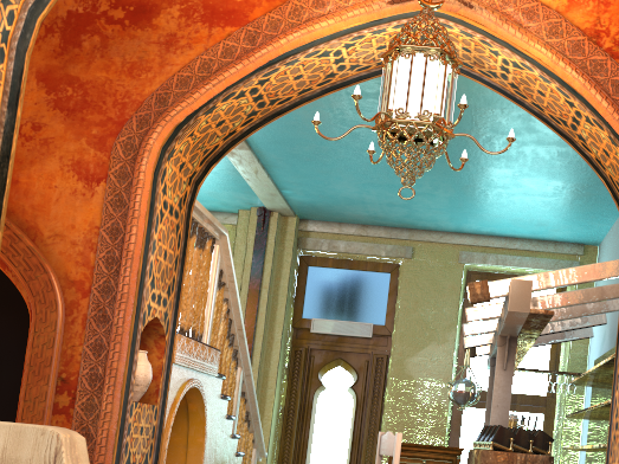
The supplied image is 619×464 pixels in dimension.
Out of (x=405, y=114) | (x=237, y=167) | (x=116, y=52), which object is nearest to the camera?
(x=405, y=114)

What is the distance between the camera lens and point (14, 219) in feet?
24.9

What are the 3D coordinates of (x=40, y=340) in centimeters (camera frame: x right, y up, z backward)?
(-183, -77, -734)

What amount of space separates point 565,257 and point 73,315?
908 centimetres

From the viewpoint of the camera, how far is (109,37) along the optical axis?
779 cm

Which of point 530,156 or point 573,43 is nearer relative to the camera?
point 573,43

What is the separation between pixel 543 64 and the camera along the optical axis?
24.0ft

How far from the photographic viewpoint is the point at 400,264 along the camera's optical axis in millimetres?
15111

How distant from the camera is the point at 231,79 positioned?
7561 mm

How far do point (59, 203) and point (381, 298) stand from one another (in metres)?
8.14

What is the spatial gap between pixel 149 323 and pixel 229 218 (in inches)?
295

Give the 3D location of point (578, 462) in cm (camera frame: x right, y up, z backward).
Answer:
(392, -332, -1400)

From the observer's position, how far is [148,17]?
778 cm

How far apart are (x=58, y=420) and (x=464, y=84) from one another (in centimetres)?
444

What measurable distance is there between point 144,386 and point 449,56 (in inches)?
132

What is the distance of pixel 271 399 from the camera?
47.6 feet

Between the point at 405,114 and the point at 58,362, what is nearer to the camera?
the point at 405,114

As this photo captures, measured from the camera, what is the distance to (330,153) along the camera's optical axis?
11738 mm

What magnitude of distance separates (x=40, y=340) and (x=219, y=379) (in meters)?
2.91

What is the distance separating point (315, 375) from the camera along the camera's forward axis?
15.1 meters

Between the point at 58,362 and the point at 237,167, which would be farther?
the point at 237,167

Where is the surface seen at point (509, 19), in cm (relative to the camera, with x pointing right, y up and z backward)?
(141, 152, -733)

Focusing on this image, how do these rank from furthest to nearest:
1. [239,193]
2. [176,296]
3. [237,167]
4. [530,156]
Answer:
[239,193] > [237,167] > [530,156] > [176,296]
